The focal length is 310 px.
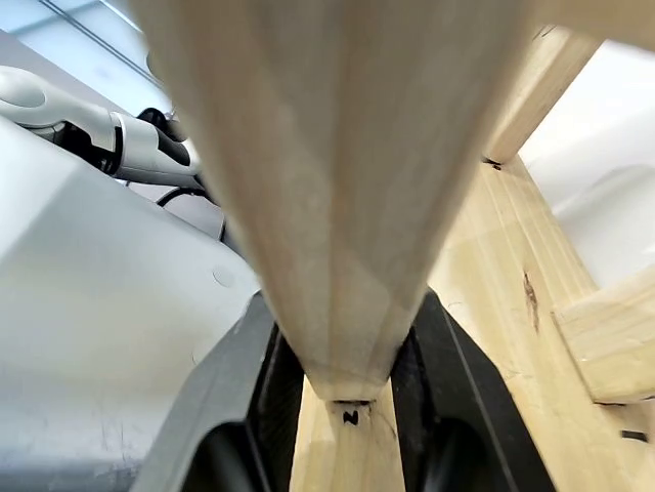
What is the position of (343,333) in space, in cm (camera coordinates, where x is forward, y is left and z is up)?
(6.1, -0.1, -1.4)

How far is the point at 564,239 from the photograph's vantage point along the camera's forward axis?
0.185 metres

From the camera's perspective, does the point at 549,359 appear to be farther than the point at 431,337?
Yes

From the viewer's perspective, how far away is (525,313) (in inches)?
5.93

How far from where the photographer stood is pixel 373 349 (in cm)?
6.6

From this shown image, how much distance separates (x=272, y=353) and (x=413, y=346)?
0.091 feet

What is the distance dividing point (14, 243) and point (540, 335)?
268 mm

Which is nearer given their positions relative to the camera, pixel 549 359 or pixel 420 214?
pixel 420 214

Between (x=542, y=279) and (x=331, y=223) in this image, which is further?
(x=542, y=279)

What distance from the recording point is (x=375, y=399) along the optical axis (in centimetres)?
9.9

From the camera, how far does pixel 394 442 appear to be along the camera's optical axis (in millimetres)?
93

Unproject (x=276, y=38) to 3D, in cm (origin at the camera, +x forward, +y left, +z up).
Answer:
(2.9, 0.6, 2.0)

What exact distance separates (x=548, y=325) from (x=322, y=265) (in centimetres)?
14.2

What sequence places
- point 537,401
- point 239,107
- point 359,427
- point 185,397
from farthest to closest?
point 537,401 → point 359,427 → point 185,397 → point 239,107

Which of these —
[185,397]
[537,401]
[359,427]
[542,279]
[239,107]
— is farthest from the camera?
[542,279]

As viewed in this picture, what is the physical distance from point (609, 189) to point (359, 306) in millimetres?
206

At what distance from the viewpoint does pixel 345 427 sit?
0.094 metres

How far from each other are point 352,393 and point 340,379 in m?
0.013

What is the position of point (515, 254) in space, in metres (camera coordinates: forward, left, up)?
(0.176, -0.098, 0.003)

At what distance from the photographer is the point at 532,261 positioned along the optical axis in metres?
0.175

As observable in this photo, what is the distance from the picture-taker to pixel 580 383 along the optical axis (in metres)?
0.128

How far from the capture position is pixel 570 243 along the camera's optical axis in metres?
0.183
